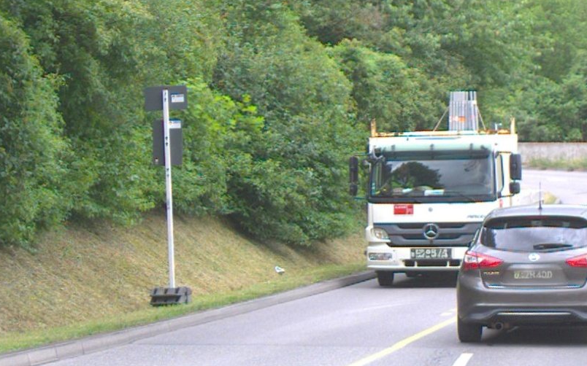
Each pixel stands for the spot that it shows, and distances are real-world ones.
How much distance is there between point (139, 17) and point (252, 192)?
13123 millimetres

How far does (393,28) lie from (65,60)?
25.9m

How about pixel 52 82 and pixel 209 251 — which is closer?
pixel 52 82

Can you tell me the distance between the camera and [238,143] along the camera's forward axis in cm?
4423

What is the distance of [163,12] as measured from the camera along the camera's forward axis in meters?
34.0

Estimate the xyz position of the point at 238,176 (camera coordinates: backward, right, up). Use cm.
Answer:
(-4478, -99, 13)

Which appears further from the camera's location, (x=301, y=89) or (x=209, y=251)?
(x=301, y=89)

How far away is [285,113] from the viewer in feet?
153

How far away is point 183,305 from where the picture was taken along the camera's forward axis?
32.4 m

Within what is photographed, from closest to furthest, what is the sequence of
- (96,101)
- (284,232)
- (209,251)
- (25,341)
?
(25,341) → (96,101) → (209,251) → (284,232)

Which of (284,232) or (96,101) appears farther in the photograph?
(284,232)

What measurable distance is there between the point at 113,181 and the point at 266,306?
4953 mm

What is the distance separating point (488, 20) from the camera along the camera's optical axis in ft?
200

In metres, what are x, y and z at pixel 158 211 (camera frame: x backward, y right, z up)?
(-38.62, -2.08, -0.43)

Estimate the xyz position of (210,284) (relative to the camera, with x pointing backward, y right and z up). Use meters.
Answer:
(-34.38, -1.14, -1.39)

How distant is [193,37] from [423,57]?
19.9 meters

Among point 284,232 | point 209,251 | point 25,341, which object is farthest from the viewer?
point 284,232

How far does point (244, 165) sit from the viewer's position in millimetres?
44298

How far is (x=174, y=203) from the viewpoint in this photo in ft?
127

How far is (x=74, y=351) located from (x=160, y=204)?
17221 mm

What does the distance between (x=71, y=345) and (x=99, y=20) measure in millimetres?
9969

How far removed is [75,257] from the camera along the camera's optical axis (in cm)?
3404

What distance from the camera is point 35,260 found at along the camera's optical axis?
32301 mm
